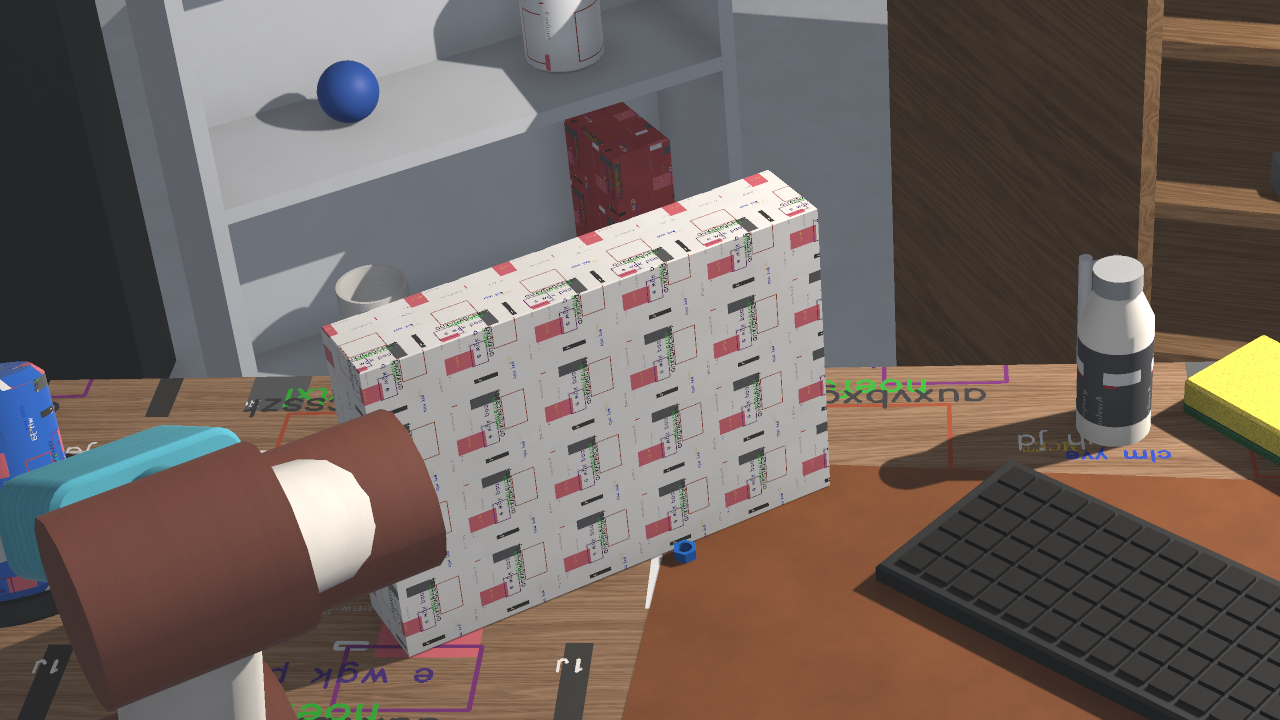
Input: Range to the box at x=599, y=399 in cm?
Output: 140 cm
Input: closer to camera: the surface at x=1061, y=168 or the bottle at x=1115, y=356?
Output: The bottle at x=1115, y=356
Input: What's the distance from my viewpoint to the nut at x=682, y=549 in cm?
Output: 148 cm
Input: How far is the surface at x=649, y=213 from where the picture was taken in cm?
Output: 142 cm
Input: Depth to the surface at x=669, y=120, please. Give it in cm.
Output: 248 cm
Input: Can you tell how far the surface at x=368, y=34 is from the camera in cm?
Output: 230 cm
